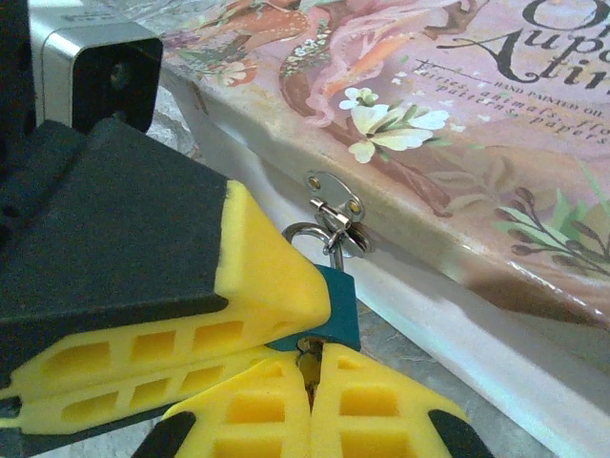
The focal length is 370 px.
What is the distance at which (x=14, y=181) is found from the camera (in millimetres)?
69

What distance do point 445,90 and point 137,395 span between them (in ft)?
0.388

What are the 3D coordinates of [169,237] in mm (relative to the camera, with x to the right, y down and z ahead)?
(-25, 1, 68)

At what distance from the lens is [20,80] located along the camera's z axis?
0.269ft

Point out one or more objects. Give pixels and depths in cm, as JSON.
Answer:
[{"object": "key", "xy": [307, 355], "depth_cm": 8.6}, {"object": "pink box", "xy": [457, 143], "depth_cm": 10.1}]

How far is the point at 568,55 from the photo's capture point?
11.7 centimetres

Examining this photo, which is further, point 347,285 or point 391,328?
point 391,328

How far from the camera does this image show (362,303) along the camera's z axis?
16.9 centimetres

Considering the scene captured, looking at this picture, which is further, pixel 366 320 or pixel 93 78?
pixel 366 320

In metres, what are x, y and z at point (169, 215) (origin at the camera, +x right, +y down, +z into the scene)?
(-0.026, -0.003, 0.071)

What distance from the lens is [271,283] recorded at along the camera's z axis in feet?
0.252

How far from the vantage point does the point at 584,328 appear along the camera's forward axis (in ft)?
0.242

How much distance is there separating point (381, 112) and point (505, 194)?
0.045 metres

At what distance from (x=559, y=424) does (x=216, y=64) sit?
171 millimetres

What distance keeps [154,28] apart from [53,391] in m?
0.408

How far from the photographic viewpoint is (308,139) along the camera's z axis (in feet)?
0.366

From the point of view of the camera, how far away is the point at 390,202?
94mm

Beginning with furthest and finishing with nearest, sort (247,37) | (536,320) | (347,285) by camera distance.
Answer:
(247,37), (347,285), (536,320)
